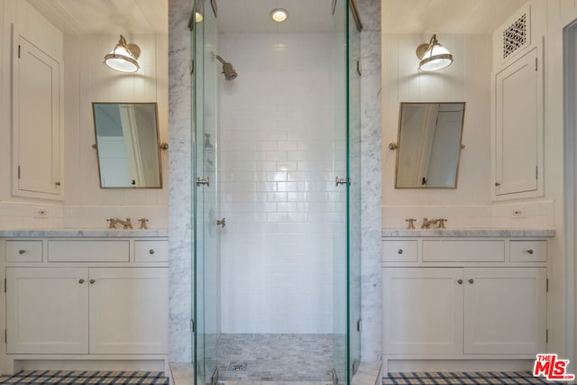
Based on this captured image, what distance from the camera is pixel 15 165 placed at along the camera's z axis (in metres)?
2.24

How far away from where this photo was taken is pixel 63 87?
268 cm

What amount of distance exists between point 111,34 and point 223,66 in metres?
0.97

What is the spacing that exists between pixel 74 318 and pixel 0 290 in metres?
0.47

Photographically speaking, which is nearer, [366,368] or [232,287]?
[366,368]

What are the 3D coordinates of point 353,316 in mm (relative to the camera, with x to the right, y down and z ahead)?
(337, 638, 1732)

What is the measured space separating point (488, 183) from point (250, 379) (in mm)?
2267

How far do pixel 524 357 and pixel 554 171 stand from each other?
3.78 ft

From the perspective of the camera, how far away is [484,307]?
6.73 feet

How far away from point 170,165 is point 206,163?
493 millimetres

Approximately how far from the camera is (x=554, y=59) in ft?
6.79

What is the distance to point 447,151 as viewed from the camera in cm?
265

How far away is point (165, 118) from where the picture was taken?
2.66 m

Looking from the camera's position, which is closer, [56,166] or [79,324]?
[79,324]

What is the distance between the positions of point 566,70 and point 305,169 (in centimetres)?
174

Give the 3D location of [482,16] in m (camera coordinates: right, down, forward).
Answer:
(1.44, -1.30, 2.49)

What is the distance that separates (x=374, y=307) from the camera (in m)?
1.97

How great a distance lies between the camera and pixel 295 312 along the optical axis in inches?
103

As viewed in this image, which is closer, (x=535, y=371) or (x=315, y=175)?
(x=535, y=371)

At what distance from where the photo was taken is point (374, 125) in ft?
6.54

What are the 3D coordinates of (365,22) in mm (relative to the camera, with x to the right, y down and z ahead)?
(455, -1000, 1979)
